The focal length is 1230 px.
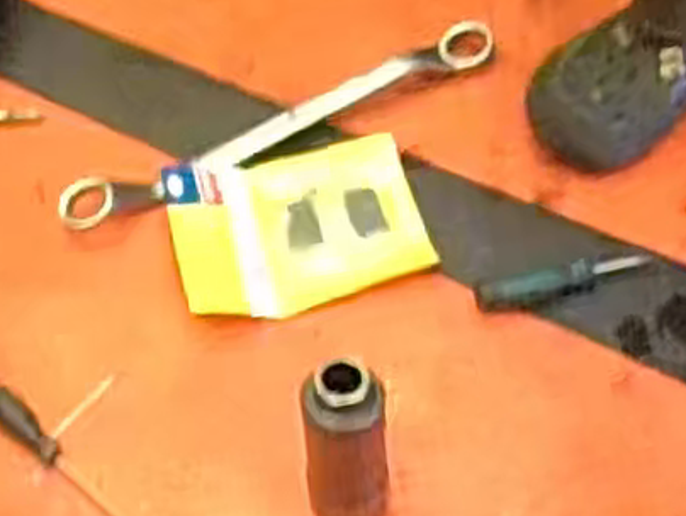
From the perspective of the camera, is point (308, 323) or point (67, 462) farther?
point (308, 323)

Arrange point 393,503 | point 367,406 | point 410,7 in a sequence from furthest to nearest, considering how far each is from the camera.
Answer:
point 410,7 > point 393,503 > point 367,406

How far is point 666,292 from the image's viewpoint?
95.0cm

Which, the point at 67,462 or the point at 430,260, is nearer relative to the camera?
the point at 67,462

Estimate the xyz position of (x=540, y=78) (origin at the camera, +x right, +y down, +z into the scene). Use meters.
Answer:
(0.171, -0.155, 1.075)

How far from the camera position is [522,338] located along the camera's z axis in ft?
3.048

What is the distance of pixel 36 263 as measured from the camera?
3.214 ft

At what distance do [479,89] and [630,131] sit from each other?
0.481 feet

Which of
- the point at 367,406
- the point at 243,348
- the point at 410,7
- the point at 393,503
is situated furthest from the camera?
the point at 410,7

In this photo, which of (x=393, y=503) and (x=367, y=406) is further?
(x=393, y=503)

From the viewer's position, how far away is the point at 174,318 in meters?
0.945

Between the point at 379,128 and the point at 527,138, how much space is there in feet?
0.414

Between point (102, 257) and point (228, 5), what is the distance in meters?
0.372

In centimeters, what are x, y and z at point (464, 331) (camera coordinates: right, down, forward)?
(9.1, 5.6, 93.2)

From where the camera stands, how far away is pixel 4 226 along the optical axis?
3.289 ft

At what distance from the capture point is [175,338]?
93.3 cm

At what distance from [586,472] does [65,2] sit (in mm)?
742

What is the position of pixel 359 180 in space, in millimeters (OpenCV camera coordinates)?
(13, -65, 1030)

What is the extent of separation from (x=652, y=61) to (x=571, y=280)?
0.211 meters

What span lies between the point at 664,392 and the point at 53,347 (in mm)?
452

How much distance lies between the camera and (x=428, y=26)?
45.27 inches

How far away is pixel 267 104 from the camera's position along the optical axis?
43.94 inches

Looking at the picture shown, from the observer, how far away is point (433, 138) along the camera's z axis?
1.066 m
